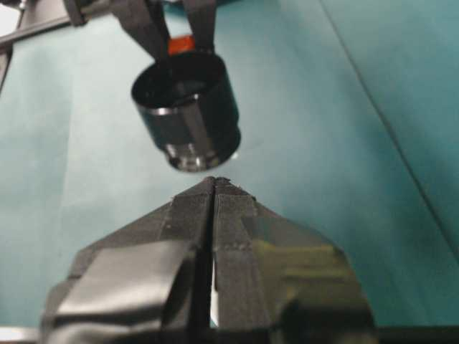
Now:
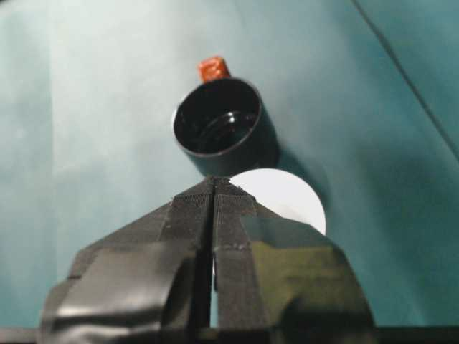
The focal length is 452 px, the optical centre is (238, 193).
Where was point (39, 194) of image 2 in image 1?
[45, 223]
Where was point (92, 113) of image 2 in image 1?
[107, 154]
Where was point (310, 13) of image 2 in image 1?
[319, 89]
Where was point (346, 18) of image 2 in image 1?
[351, 97]
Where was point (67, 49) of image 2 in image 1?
[89, 91]
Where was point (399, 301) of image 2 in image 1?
out of view
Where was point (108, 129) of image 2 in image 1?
[120, 170]
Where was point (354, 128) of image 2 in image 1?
[351, 198]
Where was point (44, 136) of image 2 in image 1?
[57, 169]
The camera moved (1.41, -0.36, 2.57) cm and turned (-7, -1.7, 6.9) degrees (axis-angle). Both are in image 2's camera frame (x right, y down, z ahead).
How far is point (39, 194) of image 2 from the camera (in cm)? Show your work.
Same point in image 1: (45, 223)
Lens distortion: small
With the camera's turn undone = (45, 223) rotated by (7, 1.7, -6.9) degrees = (63, 190)
Disparity in x = 63 - 39 = 24 px
Pixels from centre = 63 - 238 = -175 px
Depth = (focal length · move right - pixels from centre · move ahead) / disparity = (452 · 1.41 - (-175) · 2.57) / 24 = (637.32 - (-449.75)) / 24 = 1087.07 / 24 = 45.3 cm
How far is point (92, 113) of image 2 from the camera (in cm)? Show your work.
Same point in image 1: (107, 154)
Lens distortion: small
With the camera's turn undone = (107, 154) rotated by (7, 1.7, -6.9) degrees = (112, 114)
Disparity in x = 112 - 92 = 20 px
Pixels from centre = 112 - 238 = -126 px
Depth = (focal length · move right - pixels from centre · move ahead) / disparity = (452 · 1.41 - (-126) · 2.57) / 20 = (637.32 - (-323.82)) / 20 = 961.14 / 20 = 48.1 cm
